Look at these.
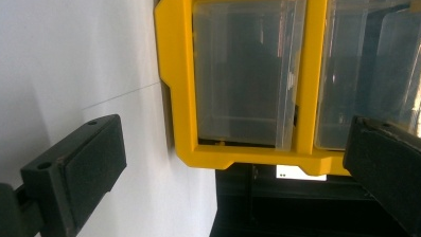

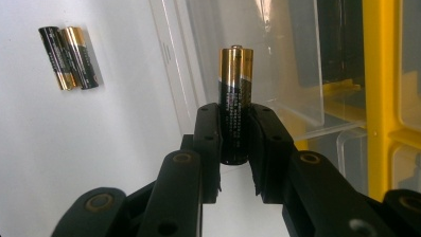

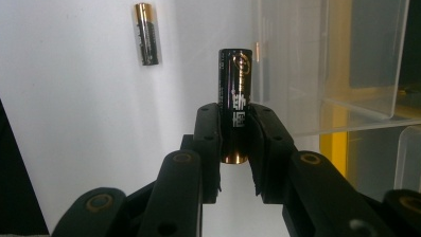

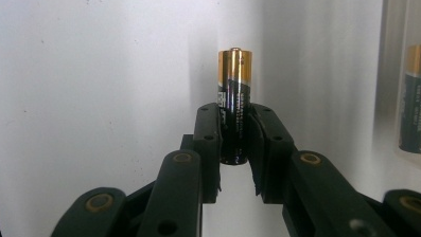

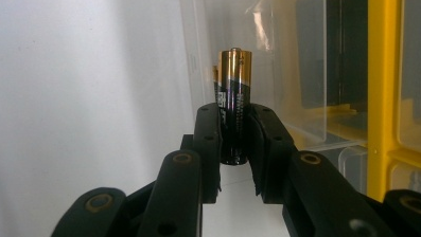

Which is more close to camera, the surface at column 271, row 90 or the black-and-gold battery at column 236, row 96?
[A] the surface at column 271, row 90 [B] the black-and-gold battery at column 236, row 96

[B] the black-and-gold battery at column 236, row 96

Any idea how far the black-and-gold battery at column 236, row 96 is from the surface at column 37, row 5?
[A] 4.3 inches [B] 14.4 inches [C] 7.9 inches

[C] 7.9 inches

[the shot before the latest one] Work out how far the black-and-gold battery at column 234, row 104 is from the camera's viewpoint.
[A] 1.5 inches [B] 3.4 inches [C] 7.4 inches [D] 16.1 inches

[B] 3.4 inches

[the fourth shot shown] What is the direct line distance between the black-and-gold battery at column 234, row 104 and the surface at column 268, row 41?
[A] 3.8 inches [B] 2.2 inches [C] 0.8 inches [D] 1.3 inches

[B] 2.2 inches

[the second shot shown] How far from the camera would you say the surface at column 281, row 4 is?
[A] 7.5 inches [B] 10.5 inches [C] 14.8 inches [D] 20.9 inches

[A] 7.5 inches

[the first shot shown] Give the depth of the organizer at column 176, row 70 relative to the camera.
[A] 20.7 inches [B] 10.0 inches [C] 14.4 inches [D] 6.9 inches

[D] 6.9 inches

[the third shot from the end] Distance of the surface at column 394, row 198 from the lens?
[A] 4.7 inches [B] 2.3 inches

[B] 2.3 inches

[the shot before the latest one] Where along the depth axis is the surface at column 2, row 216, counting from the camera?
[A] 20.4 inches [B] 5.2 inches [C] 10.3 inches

[B] 5.2 inches

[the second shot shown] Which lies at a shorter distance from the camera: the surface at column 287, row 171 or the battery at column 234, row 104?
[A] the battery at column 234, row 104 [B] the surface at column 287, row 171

[B] the surface at column 287, row 171

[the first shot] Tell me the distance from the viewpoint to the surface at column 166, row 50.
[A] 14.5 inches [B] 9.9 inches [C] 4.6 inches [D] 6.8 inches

[D] 6.8 inches

